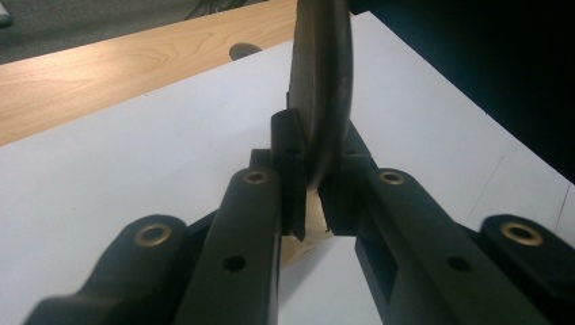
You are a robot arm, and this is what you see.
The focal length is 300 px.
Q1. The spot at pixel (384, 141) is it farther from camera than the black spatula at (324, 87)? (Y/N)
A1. Y

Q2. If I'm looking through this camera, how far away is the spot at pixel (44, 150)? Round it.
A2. 22 centimetres

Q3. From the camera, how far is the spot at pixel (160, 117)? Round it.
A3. 26 centimetres

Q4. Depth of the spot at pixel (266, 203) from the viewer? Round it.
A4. 7 centimetres

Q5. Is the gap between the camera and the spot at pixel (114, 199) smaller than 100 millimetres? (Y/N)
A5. N

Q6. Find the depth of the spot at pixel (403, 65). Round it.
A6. 43 centimetres

